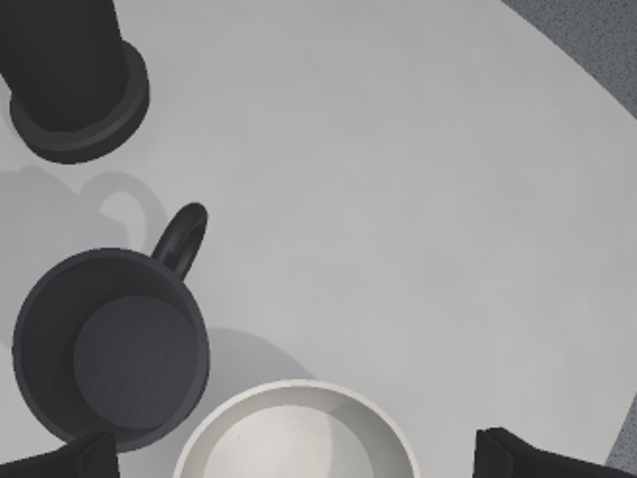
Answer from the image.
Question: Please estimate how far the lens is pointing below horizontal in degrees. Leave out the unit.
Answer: 68

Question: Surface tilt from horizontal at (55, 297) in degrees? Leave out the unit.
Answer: 89

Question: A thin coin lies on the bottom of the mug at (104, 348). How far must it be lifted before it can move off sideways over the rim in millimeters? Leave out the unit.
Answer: 66

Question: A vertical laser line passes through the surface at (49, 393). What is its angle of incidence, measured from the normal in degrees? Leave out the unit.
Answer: 89

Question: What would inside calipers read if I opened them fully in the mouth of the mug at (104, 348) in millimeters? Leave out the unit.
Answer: 73

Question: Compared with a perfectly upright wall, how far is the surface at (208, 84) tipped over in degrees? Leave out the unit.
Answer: 90

